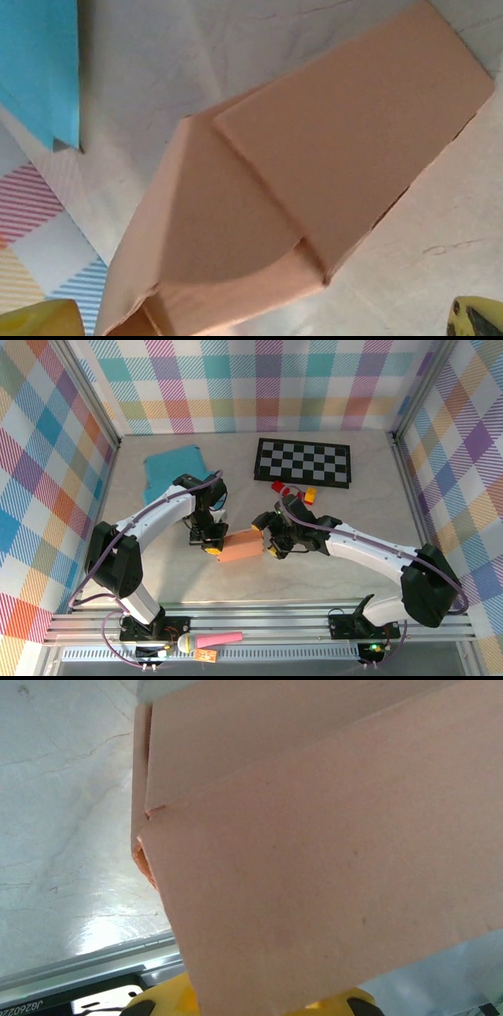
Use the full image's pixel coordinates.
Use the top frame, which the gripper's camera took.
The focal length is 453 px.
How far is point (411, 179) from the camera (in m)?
0.116
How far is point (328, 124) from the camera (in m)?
0.113
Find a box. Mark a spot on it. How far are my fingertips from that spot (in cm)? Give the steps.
Where the fingertips would meet: at (263, 321), depth: about 9.3 cm
Box: at (318, 161), depth: about 10.7 cm
Forward = object depth - fingertip depth = 10.7 - 9.3 = 1.4 cm
Right of the fingertips: about 1.3 cm
Down from the fingertips: about -3.3 cm
Straight-line distance = sqrt(forward^2 + right^2 + down^2) = sqrt(1.4^2 + 1.3^2 + (-3.3)^2) = 3.8 cm
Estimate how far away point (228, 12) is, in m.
0.220
